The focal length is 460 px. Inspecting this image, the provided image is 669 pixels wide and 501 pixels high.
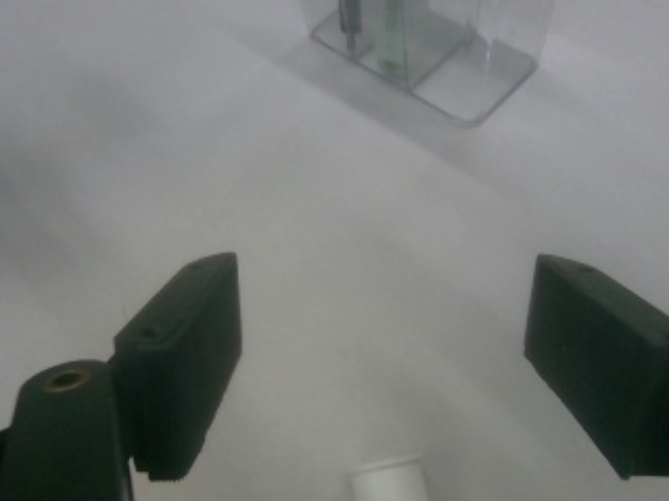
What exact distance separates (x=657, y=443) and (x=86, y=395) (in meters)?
0.08

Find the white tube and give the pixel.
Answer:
(387,481)

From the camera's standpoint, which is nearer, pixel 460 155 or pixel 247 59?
pixel 460 155

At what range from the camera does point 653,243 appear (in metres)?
0.19

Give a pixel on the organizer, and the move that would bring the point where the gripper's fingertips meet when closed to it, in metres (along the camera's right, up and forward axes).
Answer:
(433, 40), offset (0.033, 0.100, 0.088)

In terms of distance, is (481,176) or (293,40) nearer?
(481,176)

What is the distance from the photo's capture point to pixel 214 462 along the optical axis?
17.9 cm

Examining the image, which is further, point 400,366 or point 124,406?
point 400,366

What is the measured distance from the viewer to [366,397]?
17.9 cm

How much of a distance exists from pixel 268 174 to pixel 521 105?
134 millimetres

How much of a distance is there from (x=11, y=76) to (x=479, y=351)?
35.3 centimetres

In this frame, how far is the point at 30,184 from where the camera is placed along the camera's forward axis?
0.874 feet

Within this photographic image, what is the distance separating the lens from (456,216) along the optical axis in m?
0.21

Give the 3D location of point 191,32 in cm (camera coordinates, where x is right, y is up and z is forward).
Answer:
(-9.6, 14.6, 30.4)

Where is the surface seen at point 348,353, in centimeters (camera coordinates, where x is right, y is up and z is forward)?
(0.6, -4.3, 18.9)

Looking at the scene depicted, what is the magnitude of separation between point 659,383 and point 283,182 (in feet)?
0.63

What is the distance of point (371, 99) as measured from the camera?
0.25 metres

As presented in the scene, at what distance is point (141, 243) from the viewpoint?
0.23 metres

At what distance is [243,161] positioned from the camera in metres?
0.24
